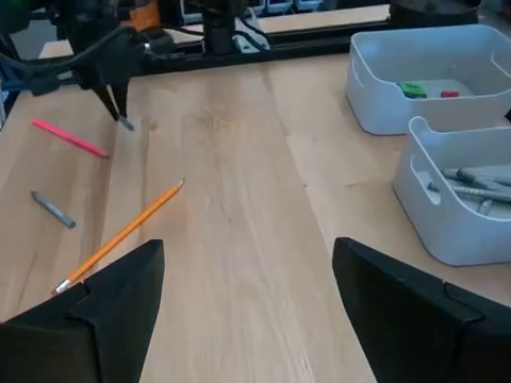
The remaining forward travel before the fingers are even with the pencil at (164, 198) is twenty-eight centimetres.
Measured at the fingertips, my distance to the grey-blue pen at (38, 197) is thirty-eight centimetres.
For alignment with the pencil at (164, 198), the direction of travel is left.
